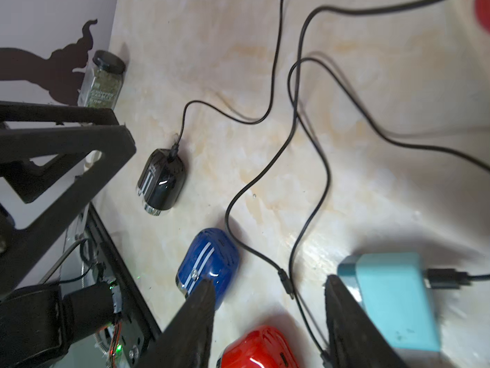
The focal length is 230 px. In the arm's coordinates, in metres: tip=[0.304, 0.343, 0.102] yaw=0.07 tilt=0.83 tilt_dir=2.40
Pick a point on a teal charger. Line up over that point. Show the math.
Teal charger: at (396, 300)
Spot straight below the gripper: (347, 246)
Error right in the picture ~ 0.035 m
Error up in the picture ~ -0.016 m
Picture right, in the arm's axes = (cos(yaw), sin(yaw)) = (cos(0.07), sin(0.07)) = (0.998, 0.070)
Picture up, in the arm's axes = (-sin(yaw), cos(yaw)) = (-0.070, 0.998)
Move = error right * picture right + error up * picture up = 0.035 * (0.998, 0.070) + (-0.016) * (-0.070, 0.998) = (0.036, -0.014) m
Goal = tip + move = (0.304, 0.343) + (0.036, -0.014) = (0.340, 0.329) m
Distance to move = sqrt(0.036**2 + (-0.014)**2) = 0.039 m
Lined up already (within 0.02 m)? 0.039 >= 0.02, so no
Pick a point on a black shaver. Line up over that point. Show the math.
Black shaver: at (160, 180)
Spot straight below the gripper: (347, 246)
Error right in the picture ~ -0.200 m
Error up in the picture ~ 0.043 m
Picture right, in the arm's axes = (cos(yaw), sin(yaw)) = (cos(0.07), sin(0.07)) = (0.998, 0.070)
Picture up, in the arm's axes = (-sin(yaw), cos(yaw)) = (-0.070, 0.998)
Move = error right * picture right + error up * picture up = -0.200 * (0.998, 0.070) + 0.043 * (-0.070, 0.998) = (-0.203, 0.029) m
Goal = tip + move = (0.304, 0.343) + (-0.203, 0.029) = (0.101, 0.372) m
Distance to move = sqrt((-0.203)**2 + 0.029**2) = 0.205 m
Lined up already (within 0.02 m)? 0.205 >= 0.02, so no
